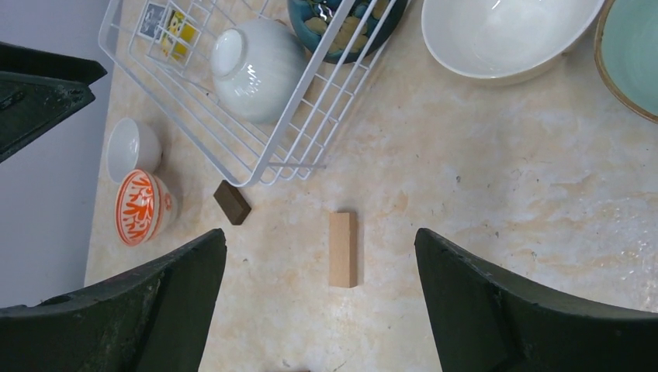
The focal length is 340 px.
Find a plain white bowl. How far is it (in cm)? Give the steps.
Pixel: (257, 56)
Edge pixels: (232, 111), (276, 22)
Apparent size = sqrt((276 - 232)^2 + (111 - 22)^2) = 99 px
Actual size ≈ 10.8 cm
Distance = focal length * actual size / apparent size = 340 * 10.8 / 99 = 37.1 cm
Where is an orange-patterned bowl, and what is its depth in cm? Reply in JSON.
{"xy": [140, 186], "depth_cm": 52.8}
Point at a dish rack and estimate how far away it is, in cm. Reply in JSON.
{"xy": [266, 154], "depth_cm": 27.2}
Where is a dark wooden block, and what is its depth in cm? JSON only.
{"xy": [236, 208], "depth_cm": 43.5}
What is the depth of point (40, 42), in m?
0.655
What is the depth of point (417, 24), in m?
0.333
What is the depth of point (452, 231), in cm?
29.6
